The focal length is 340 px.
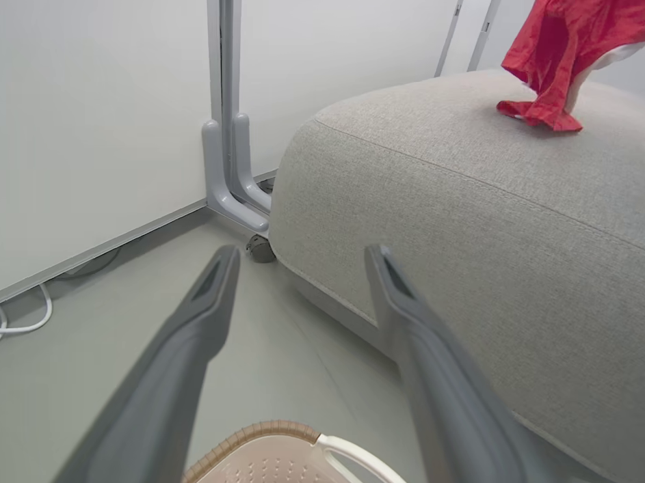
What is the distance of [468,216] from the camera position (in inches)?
12.53

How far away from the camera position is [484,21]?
118.7 centimetres

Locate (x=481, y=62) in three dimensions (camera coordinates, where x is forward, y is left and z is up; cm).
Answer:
(125.0, -60.9, 68.5)

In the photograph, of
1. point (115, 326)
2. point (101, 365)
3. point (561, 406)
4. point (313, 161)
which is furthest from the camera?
point (115, 326)

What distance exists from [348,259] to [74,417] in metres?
0.402

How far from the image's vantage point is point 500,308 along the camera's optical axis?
0.323 metres

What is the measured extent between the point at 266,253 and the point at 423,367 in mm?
626

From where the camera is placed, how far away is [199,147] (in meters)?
0.628

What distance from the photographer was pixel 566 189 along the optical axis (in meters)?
0.297

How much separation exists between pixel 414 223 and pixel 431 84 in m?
0.303

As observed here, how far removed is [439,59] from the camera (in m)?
1.346

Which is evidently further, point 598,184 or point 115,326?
point 115,326

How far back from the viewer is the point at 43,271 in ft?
1.591

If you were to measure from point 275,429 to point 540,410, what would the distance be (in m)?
0.262

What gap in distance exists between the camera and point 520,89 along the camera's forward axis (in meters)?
0.533

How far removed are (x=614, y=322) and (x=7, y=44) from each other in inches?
25.89

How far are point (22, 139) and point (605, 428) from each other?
70.6cm

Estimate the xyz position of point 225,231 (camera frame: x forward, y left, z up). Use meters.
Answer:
(0.748, 0.219, 0.024)

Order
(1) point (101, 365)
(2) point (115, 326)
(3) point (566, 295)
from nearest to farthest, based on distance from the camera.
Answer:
(3) point (566, 295)
(1) point (101, 365)
(2) point (115, 326)

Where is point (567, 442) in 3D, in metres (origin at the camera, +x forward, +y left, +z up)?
(0.332, -0.243, -0.200)

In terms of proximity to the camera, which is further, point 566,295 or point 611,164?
point 611,164

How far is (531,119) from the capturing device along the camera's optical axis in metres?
0.354
